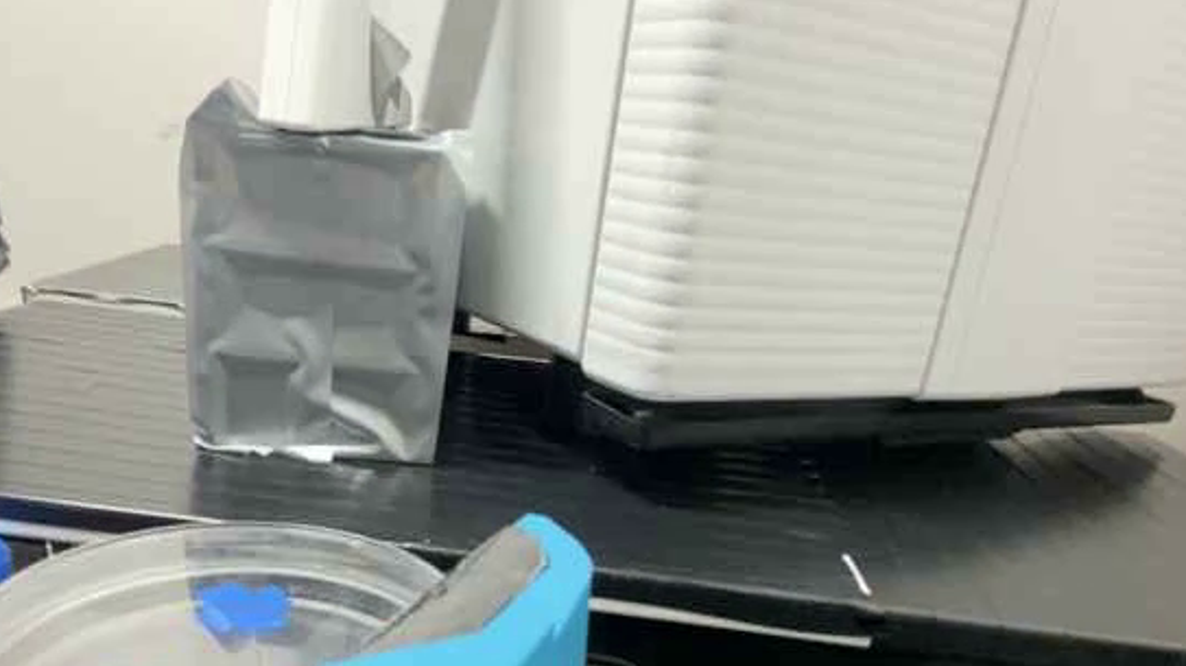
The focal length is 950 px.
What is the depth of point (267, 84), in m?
0.294
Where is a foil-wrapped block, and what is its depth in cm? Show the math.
Position in the image: (322, 280)
Edges: (297, 458), (328, 132)
Size in pixels = sqrt((328 - 297)^2 + (458 - 132)^2) = 327 px
True size ≈ 11.5 cm
Distance = focal length * true size / size in pixels = 950 * 11.5 / 327 = 33.4 cm
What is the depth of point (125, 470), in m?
0.323
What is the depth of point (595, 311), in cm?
32.8
